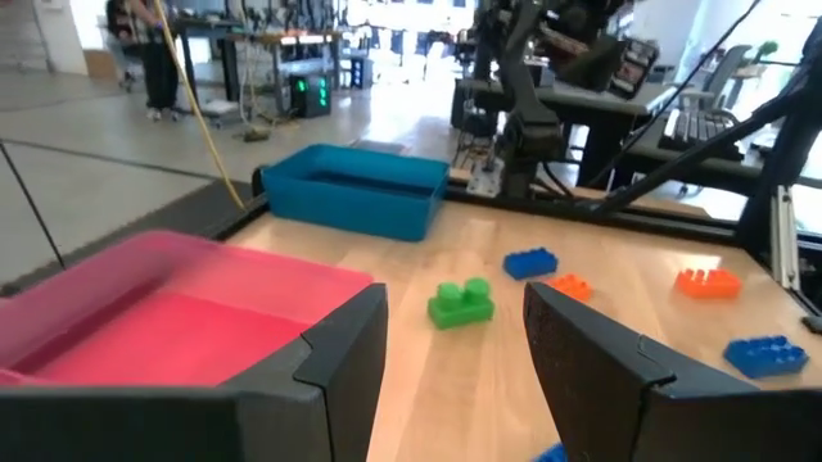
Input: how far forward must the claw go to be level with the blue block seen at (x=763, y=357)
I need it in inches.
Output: 9 in
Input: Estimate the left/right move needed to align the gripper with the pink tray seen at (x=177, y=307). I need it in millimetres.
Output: 254 mm left
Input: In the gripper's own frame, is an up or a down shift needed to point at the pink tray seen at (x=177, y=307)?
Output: down
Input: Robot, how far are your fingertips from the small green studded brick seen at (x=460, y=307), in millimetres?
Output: 323 mm
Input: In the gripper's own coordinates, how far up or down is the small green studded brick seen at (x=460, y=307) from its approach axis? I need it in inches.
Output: 6 in down
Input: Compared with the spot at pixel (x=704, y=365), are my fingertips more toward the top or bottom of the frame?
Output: top
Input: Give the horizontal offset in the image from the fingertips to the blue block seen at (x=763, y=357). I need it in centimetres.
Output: 32 cm right
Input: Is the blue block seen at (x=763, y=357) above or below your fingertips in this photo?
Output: below
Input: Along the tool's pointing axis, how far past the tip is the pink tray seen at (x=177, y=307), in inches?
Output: 11 in
